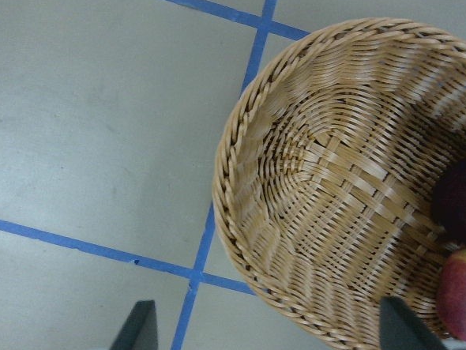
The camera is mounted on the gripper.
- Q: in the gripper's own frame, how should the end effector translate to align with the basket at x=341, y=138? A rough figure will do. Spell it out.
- Eight centimetres right, seven centimetres up
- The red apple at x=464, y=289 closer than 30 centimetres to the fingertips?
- Yes
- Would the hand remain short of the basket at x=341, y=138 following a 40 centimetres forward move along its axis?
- No
